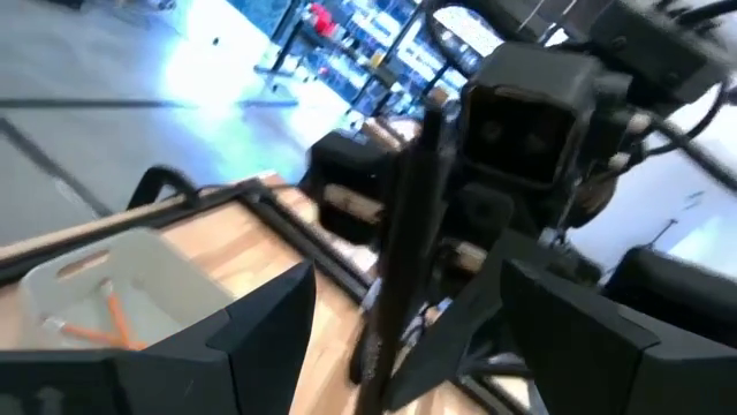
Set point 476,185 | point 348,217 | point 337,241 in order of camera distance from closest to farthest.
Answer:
point 476,185 → point 348,217 → point 337,241

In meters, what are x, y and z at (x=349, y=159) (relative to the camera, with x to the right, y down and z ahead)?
(-0.011, -0.025, 0.182)

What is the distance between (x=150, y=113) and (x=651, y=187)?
4402 millimetres

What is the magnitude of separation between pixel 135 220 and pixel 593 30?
0.539m

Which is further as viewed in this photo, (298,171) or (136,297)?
(298,171)

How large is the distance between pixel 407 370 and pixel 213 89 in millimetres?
3451

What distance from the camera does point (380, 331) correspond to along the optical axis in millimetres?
108

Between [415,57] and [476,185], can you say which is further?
[415,57]

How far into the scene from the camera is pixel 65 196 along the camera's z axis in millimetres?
1468

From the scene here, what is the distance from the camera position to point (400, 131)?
2.138 meters

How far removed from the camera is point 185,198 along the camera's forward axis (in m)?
0.575

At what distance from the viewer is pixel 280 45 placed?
4429 mm

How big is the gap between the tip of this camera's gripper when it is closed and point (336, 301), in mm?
562

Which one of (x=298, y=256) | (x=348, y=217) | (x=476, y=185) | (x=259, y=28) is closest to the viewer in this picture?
(x=476, y=185)

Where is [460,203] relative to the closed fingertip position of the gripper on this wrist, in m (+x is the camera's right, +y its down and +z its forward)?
(0.029, -0.023, 0.058)

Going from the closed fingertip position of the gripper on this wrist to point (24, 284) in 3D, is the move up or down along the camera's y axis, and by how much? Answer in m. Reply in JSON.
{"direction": "down", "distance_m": 0.039}

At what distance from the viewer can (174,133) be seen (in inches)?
89.69

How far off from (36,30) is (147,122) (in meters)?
0.897

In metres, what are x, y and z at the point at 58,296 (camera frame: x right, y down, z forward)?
(-0.299, 0.081, 0.351)

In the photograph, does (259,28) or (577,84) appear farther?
(259,28)

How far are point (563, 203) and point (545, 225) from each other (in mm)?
12

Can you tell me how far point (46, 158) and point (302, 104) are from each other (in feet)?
9.617

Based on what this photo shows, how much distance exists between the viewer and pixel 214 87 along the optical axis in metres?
3.165

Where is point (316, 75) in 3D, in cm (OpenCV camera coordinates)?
(-65.6, -158.1, 433.3)

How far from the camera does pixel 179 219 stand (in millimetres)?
557

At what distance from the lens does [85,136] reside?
5.886ft

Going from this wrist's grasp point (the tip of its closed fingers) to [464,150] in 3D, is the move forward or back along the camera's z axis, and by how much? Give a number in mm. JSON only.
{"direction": "forward", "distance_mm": 56}
